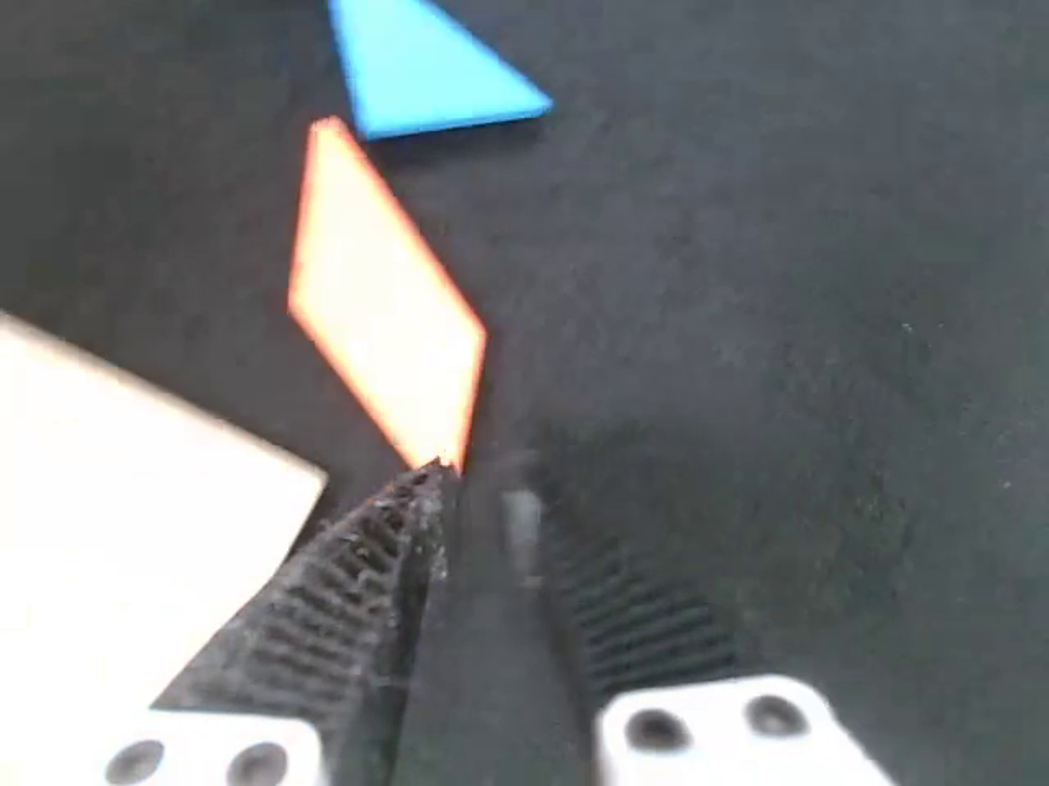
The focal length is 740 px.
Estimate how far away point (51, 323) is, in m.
0.141
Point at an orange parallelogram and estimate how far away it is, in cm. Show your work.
Pixel: (384, 311)
Edge pixels: (299, 194), (470, 436)
Apparent size = sqrt((470 - 299)**2 + (436 - 194)**2) = 296 px
Actual size ~ 6.0 cm
Depth = focal length * actual size / apparent size = 740 * 6.0 / 296 = 15.0 cm
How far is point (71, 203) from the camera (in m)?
0.139
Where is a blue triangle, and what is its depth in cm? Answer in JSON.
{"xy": [422, 67], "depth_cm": 14.1}
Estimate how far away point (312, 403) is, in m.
0.151
